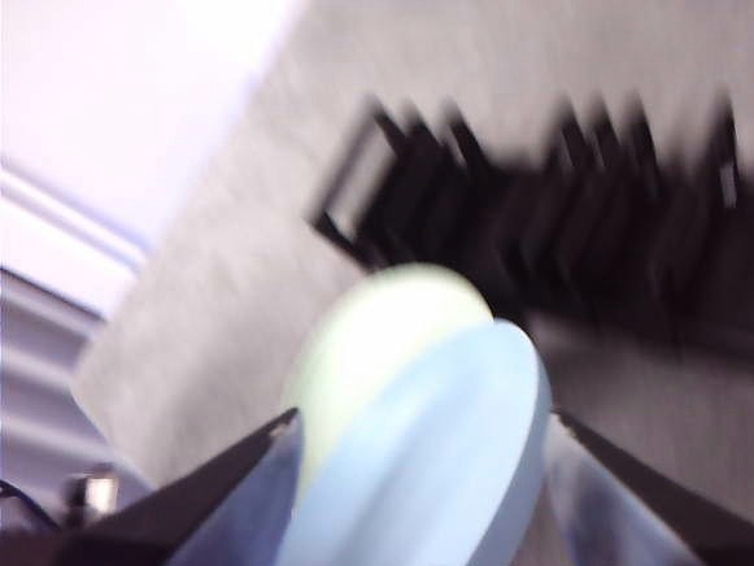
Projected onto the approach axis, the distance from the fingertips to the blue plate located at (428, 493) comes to 14 cm.
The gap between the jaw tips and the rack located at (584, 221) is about 22 cm.
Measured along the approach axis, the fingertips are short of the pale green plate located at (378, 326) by 31 cm.
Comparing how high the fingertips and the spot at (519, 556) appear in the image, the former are higher.
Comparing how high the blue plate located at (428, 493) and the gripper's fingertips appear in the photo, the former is lower.
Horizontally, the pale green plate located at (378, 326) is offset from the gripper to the left.
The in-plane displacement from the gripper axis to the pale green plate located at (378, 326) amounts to 4 cm to the left and 10 cm down.
